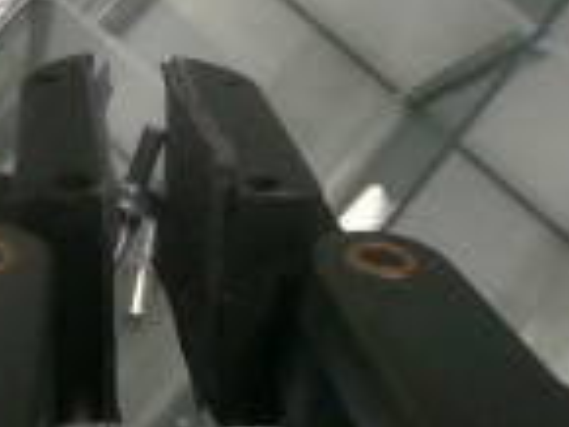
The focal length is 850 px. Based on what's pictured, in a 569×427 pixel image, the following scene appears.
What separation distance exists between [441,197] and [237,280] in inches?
4.16

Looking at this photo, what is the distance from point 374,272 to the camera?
0.083m

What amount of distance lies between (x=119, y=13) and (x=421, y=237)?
0.077 metres

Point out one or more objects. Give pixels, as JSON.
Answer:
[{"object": "small silver metal screw", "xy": [143, 237]}]

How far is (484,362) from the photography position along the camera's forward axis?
73mm

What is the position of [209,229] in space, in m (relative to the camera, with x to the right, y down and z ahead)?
(-0.008, 0.002, 0.092)

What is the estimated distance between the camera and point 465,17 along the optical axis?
6.22 inches

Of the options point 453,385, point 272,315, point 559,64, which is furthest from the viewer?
point 559,64

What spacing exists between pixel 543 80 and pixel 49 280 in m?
0.109

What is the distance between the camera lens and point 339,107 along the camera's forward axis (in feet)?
0.605

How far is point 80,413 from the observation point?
8.9cm

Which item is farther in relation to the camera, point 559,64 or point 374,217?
point 374,217

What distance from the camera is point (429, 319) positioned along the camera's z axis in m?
0.077

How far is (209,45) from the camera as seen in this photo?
17.8cm

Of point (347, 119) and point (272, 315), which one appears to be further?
point (347, 119)

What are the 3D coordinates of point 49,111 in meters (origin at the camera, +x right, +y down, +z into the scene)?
(-0.028, -0.012, 0.099)

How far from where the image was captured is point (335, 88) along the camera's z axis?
0.185 meters

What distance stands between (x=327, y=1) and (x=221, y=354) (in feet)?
0.343
